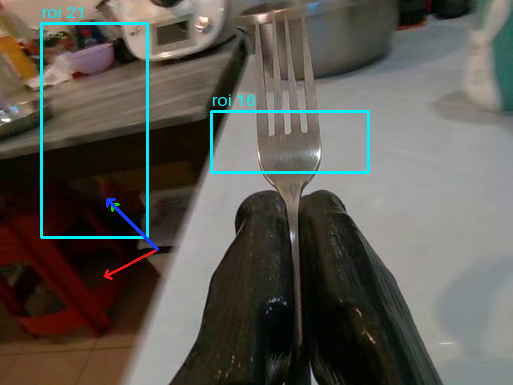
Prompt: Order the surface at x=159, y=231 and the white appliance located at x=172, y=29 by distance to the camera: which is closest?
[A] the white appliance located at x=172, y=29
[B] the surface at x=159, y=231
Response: [A] the white appliance located at x=172, y=29

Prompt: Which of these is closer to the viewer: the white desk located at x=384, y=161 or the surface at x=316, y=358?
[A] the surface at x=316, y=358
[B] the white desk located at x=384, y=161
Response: [A] the surface at x=316, y=358

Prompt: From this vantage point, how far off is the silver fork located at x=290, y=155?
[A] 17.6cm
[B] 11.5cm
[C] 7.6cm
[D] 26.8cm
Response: [B] 11.5cm

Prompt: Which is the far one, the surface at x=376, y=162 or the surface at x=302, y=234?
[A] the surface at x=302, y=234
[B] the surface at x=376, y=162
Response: [B] the surface at x=376, y=162

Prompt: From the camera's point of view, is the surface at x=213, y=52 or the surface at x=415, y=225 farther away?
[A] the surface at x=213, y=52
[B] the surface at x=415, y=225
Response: [A] the surface at x=213, y=52

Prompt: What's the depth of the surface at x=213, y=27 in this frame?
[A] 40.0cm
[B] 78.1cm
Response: [B] 78.1cm

